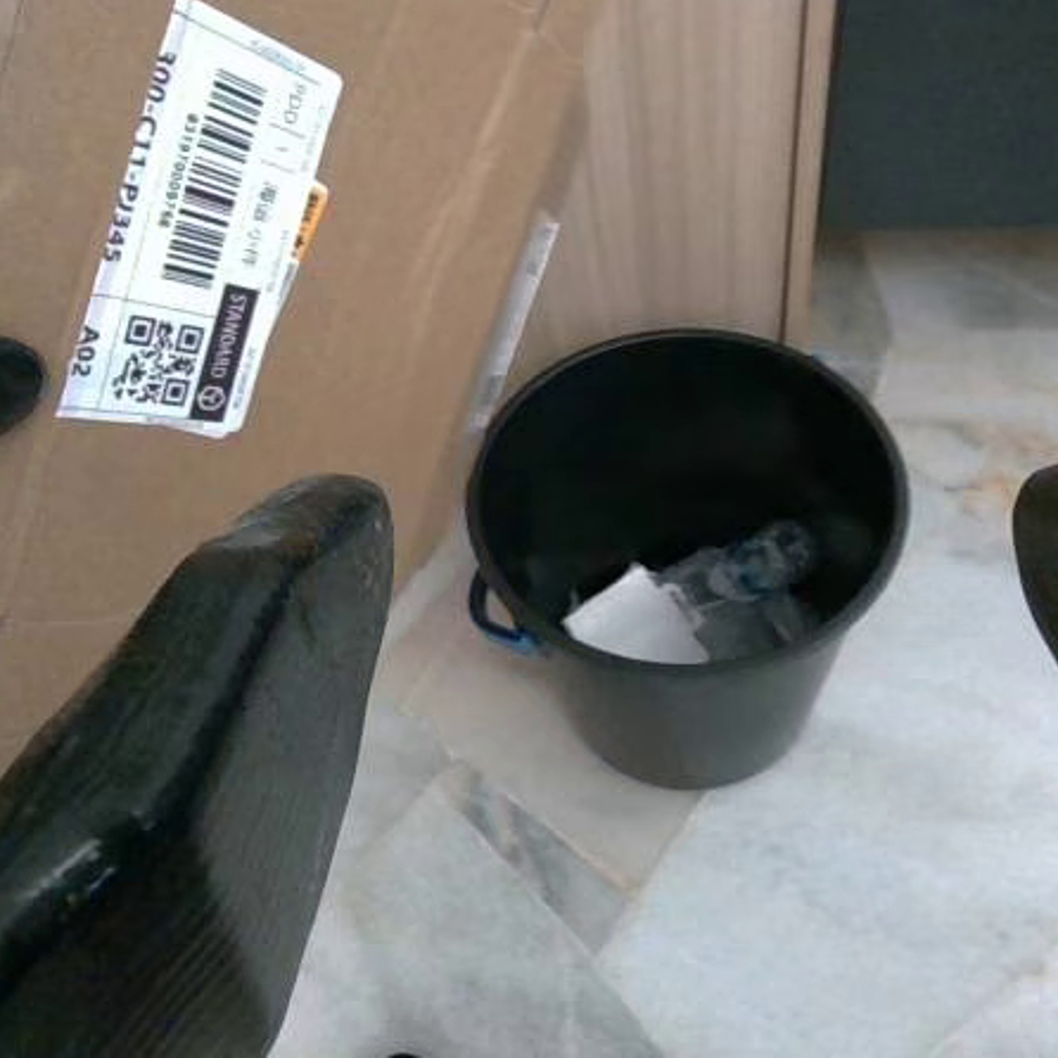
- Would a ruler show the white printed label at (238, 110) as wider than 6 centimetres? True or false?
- False
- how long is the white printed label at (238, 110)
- About 9.4 centimetres
